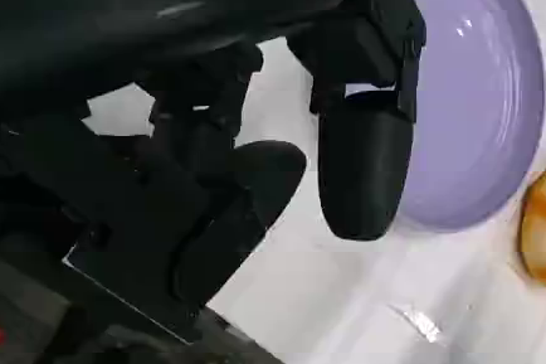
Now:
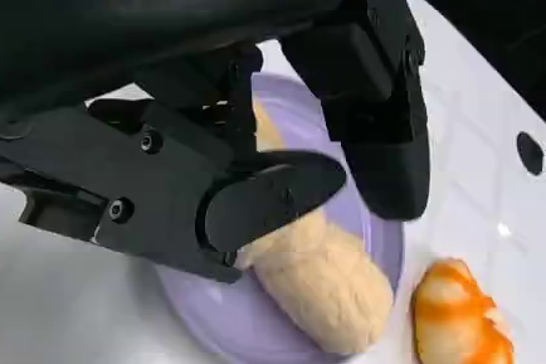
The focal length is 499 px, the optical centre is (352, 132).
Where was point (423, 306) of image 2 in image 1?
[537, 201]
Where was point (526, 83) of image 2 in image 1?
out of view
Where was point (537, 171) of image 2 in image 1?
out of view
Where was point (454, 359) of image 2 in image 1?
out of view
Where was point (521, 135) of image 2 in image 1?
out of view
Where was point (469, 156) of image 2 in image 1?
out of view
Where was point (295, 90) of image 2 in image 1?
out of view
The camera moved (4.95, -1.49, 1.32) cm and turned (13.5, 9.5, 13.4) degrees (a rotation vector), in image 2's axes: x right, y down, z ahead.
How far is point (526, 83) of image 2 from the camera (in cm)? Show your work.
Same point in image 1: out of view, so can't triangulate
Estimated depth ≈ 96.9 cm
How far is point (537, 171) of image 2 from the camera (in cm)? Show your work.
Same point in image 1: out of view, so can't triangulate
Estimated depth ≈ 63.0 cm
